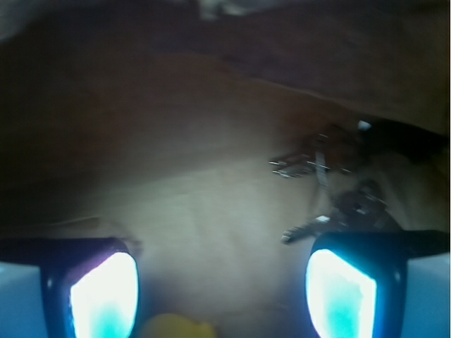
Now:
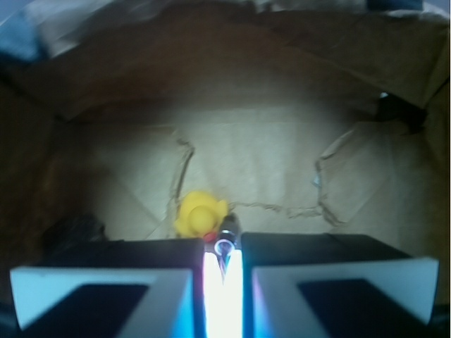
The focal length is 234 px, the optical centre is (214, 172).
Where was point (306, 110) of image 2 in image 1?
[281, 159]
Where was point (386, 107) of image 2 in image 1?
[371, 139]
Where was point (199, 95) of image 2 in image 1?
[135, 162]
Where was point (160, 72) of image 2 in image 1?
[69, 138]
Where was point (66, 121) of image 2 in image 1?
out of view
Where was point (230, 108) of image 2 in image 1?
[184, 172]
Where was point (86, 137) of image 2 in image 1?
out of view
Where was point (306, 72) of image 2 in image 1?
[274, 112]
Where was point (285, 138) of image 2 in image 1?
[265, 200]
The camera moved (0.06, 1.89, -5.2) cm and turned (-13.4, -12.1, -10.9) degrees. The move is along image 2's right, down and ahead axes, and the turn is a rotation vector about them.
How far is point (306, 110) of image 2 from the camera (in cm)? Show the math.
Same point in image 1: (281, 159)
Lens distortion: small
Corrected for the turn = (281, 159) rotated by (13.4, 12.1, 10.9) degrees = (350, 119)
Shift in x = 350 - 306 = 44 px
Pixels from centre = 350 - 214 = 136 px
Depth = (focal length * move right - pixels from centre * move ahead) / shift = (234 * 0.06 - 136 * (-5.2)) / 44 = (14.04 - (-707.2)) / 44 = 721.24 / 44 = 16.4 cm
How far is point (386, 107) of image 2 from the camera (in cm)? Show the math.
Same point in image 1: (371, 139)
Lens distortion: too large to triangulate
Estimated depth: about 15.4 cm
